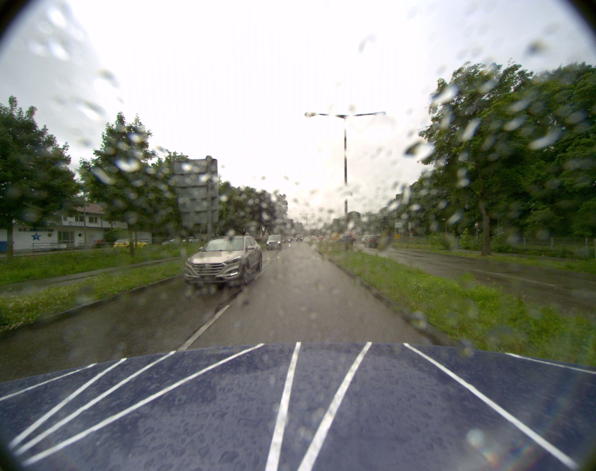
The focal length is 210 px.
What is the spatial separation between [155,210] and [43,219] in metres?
8.81

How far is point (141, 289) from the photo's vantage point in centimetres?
667

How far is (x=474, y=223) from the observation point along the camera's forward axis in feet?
109

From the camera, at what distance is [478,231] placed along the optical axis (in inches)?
1177

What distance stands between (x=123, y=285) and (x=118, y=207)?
7.05 metres

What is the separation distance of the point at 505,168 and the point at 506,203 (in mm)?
17785

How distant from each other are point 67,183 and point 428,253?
29827mm

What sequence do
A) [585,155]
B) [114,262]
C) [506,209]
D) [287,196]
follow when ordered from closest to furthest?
[114,262] < [585,155] < [506,209] < [287,196]

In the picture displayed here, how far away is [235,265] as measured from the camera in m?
6.44

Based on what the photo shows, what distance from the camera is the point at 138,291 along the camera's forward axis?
21.2 feet

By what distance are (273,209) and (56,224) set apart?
36104mm

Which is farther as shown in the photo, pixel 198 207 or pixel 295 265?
pixel 198 207

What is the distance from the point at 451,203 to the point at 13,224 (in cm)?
5846

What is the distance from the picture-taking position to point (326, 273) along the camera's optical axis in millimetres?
8889

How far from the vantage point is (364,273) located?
7.15 meters

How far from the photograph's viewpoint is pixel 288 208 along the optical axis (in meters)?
55.0

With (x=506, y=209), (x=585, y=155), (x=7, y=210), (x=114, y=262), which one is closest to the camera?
(x=114, y=262)

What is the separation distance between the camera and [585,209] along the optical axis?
20.1m

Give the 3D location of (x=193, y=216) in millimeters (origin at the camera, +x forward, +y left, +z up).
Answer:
(14326, 7209, 1480)

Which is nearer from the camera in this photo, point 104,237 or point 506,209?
point 506,209

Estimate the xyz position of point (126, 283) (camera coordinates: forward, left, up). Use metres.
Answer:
(7.10, 5.85, -1.55)

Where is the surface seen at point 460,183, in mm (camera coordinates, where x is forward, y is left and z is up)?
(15135, -11698, 3892)

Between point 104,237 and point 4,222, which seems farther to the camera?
point 104,237
